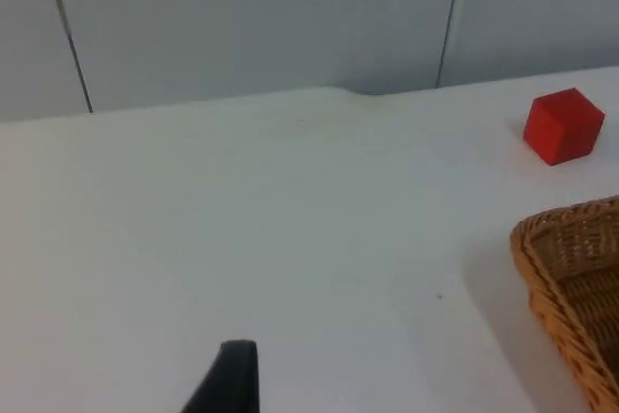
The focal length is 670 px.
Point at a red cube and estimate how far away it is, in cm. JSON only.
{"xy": [562, 126], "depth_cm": 62.8}
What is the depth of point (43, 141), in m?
0.711
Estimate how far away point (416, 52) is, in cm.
75.9
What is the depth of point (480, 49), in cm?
77.3
